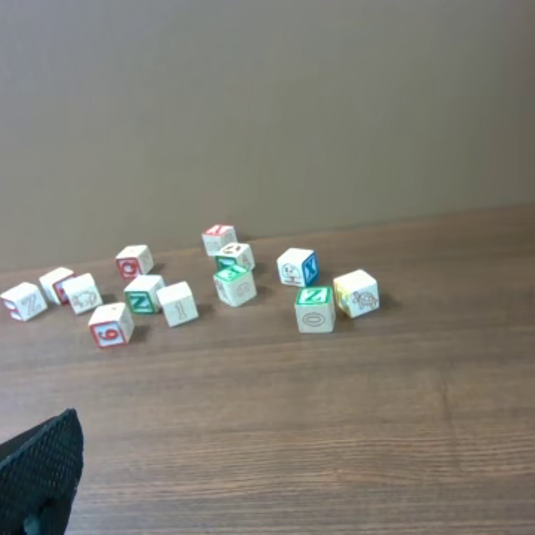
<question>If the baseball cube located at (176, 297) were pushed a little toward the right edge of the frame, would it get farther from the centre?</question>
<answer>no</answer>
<question>Is it wrong to say the baseball cube located at (176, 297) isn't to the left of the green-faced cube located at (314, 305)?</question>
<answer>yes</answer>
